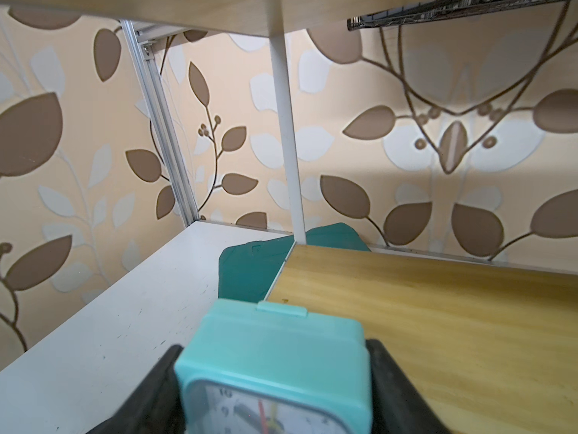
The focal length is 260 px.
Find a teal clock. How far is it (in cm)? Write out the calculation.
Position in the image: (272, 367)
Endpoints: (175, 373), (370, 373)
Size in pixels = 370 - 175 = 195 px
Actual size ≈ 5.9 cm
Depth = focal length · actual size / size in pixels = 260 · 5.9 / 195 = 7.9 cm
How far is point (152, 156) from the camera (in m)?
0.625
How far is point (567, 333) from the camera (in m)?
0.141
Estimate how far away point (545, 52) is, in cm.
31.5
